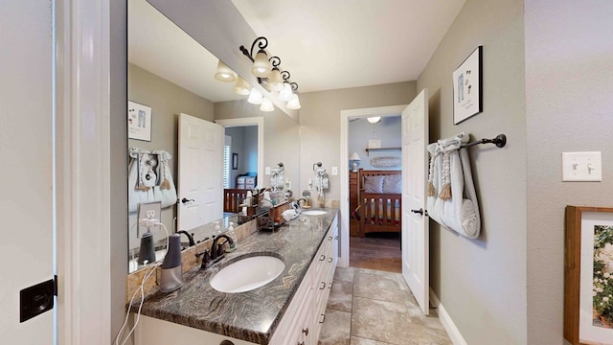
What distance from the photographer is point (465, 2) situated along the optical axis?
142 centimetres

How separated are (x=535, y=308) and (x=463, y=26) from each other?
172cm

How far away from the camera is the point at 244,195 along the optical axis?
1733 millimetres

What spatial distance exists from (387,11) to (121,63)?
163 cm

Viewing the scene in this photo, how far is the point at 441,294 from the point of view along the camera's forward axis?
1887 mm

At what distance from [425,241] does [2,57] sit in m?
2.48

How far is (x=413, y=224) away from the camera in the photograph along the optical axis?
2.22 meters

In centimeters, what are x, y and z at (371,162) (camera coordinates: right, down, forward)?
(169, -26, 548)

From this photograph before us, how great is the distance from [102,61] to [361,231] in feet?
13.2

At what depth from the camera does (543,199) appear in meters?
0.93

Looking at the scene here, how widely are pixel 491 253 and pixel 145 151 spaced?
1837mm

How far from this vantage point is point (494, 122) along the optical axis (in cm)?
115

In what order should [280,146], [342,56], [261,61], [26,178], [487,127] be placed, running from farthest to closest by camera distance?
[280,146] → [342,56] → [261,61] → [487,127] → [26,178]

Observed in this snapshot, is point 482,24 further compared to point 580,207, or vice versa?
point 482,24

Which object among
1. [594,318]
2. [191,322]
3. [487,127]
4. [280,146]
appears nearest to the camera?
[191,322]

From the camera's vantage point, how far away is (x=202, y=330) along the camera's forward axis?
0.71 metres

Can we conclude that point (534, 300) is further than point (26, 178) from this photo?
Yes

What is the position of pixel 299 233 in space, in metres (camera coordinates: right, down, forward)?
(-0.06, 0.48, 1.65)

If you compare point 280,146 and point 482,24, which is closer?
point 482,24

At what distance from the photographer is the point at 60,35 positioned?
23.8 inches

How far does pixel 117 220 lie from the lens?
0.75 m

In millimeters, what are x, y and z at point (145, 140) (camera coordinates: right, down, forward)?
(-684, -136, 887)

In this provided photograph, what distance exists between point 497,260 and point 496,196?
0.34 metres
